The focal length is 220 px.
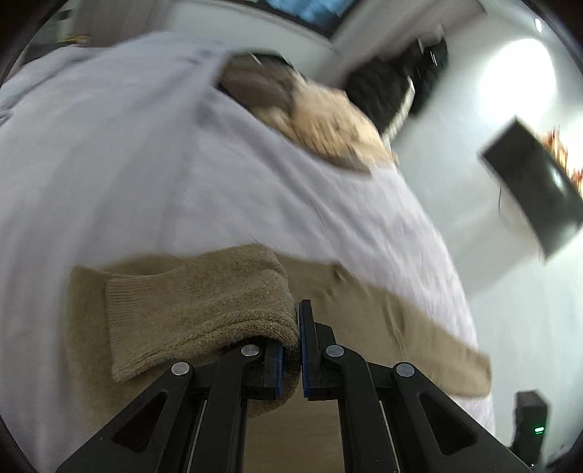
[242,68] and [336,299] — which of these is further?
[242,68]

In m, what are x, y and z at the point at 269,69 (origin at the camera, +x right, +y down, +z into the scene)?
(-0.065, -0.533, 0.519)

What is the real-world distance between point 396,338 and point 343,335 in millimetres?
112

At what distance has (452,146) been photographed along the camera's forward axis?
3.460 ft

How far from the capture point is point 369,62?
1.12 metres

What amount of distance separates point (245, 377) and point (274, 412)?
17.6cm

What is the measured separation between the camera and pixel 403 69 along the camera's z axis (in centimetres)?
104.8

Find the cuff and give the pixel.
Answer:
(153, 309)

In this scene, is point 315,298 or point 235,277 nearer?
point 235,277

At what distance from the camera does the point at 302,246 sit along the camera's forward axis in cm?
33.7

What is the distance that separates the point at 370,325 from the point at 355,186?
0.34 m

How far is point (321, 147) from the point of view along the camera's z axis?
511 millimetres

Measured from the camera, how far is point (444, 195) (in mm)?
1113

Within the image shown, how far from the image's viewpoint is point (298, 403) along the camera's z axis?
0.20 meters

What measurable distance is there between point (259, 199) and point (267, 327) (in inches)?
11.31

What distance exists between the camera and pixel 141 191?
0.808 feet

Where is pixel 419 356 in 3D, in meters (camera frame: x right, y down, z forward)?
(0.226, 0.191, 0.315)
